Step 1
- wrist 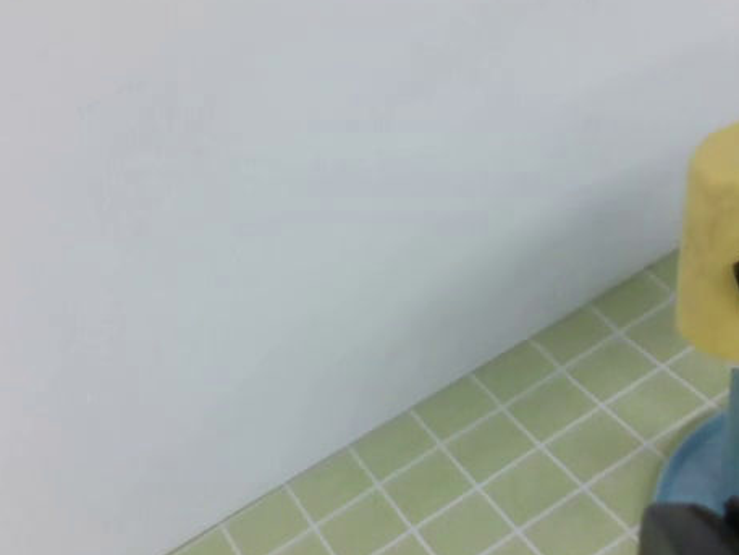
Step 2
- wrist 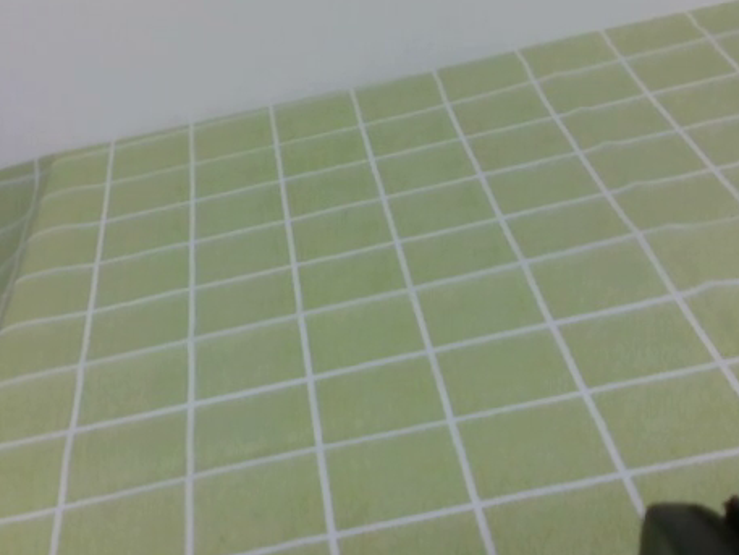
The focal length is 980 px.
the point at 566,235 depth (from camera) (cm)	40.3
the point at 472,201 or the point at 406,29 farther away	point at 406,29
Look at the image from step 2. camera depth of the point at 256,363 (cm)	37.3
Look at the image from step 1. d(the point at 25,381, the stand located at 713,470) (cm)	38.7
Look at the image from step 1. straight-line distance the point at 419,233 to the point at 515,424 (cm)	15.7
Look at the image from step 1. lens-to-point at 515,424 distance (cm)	63.8
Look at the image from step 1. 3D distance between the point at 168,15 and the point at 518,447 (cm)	35.2
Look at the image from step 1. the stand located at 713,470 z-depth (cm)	57.8
